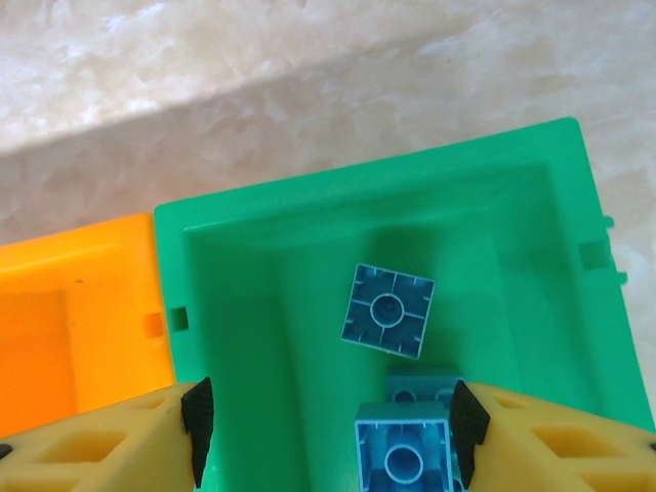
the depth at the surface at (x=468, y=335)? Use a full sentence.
The distance from the camera to the surface at (x=468, y=335) is 17.4 cm.
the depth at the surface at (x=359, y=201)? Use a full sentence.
The distance from the camera to the surface at (x=359, y=201) is 11.4 cm.
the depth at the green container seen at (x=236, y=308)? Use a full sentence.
The distance from the camera to the green container seen at (x=236, y=308) is 14.2 cm.
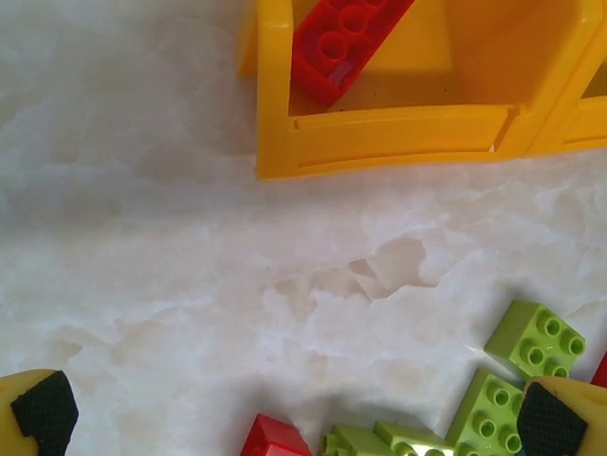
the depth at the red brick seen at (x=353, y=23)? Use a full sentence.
The distance from the camera to the red brick seen at (x=353, y=23) is 19.9 cm.
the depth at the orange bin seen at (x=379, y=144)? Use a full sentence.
The distance from the camera to the orange bin seen at (x=379, y=144) is 18.3 cm.
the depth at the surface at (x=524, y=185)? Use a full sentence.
The distance from the camera to the surface at (x=524, y=185) is 24.1 cm.
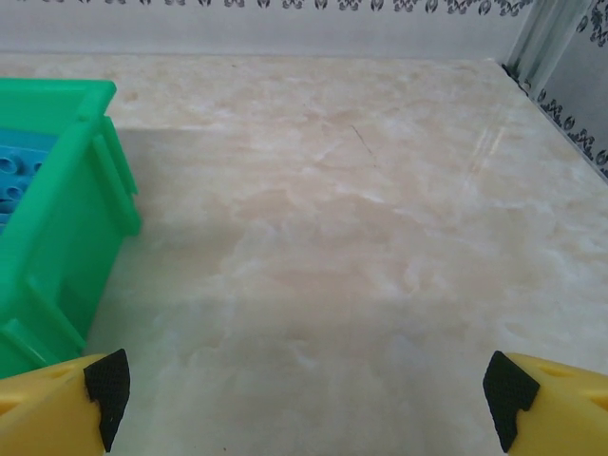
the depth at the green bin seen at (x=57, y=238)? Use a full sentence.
The distance from the camera to the green bin seen at (x=57, y=238) is 14.1 cm.
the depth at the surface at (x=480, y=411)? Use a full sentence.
The distance from the camera to the surface at (x=480, y=411) is 16.5 cm.
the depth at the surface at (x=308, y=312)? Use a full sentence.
The distance from the camera to the surface at (x=308, y=312) is 19.4 cm.
